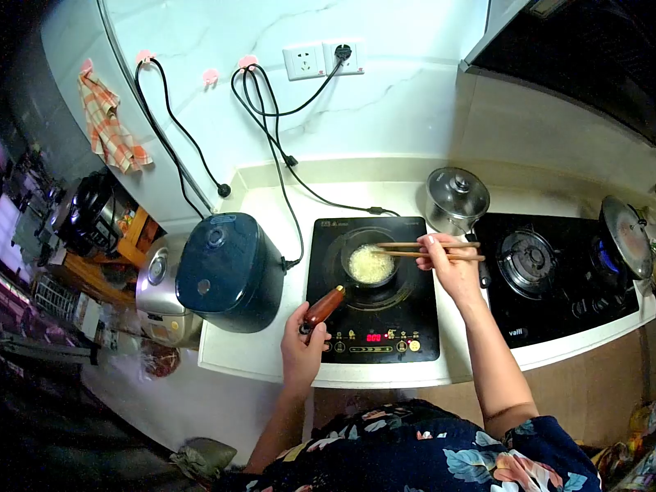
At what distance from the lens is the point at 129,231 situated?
0.59 metres

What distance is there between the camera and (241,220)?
511mm

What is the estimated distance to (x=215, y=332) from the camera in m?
0.57

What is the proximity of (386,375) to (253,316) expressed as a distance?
0.993 ft

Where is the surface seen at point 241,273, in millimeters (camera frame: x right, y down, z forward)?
(-164, 52, 454)

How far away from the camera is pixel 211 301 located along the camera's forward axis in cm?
43.3

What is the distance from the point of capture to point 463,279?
327mm

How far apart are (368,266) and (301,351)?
0.24 metres

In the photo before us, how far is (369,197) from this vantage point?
705 millimetres

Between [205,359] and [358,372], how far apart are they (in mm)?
395

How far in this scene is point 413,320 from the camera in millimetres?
477

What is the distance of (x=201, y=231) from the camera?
1.660ft

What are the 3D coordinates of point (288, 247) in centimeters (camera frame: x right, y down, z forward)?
(-10.5, 0.5, 65.5)

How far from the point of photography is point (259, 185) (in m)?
0.79

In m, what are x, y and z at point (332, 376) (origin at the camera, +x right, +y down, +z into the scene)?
(0.003, 0.280, 0.494)
